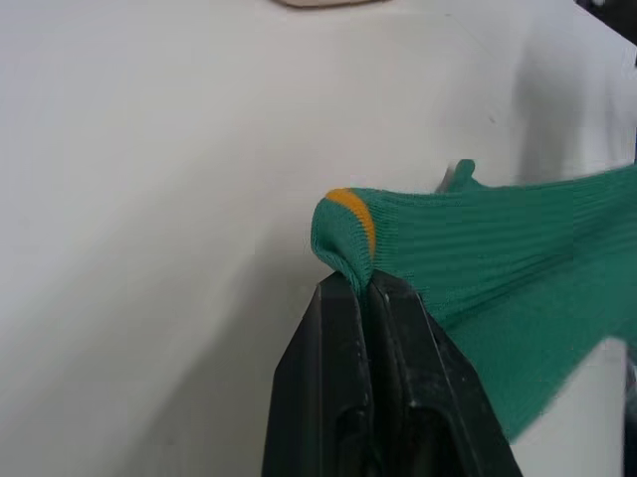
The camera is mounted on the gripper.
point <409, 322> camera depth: 0.068m.
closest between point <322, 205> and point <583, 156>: Point <322, 205>.
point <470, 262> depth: 0.123m.
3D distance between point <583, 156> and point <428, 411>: 0.352m.
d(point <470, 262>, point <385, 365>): 0.070m.
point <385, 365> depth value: 0.065m.
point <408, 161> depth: 0.239m.
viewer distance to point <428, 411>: 0.056m.
